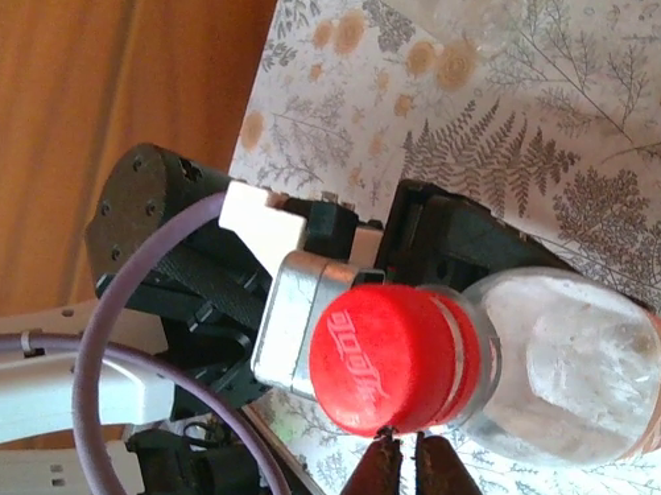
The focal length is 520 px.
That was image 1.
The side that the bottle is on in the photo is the right.
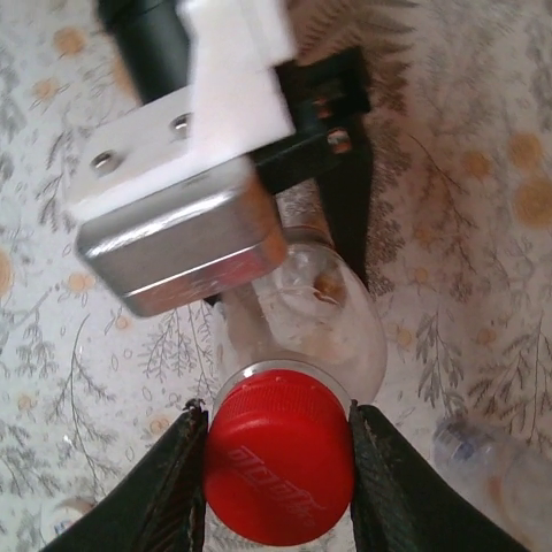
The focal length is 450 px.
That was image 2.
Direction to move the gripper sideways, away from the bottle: left.
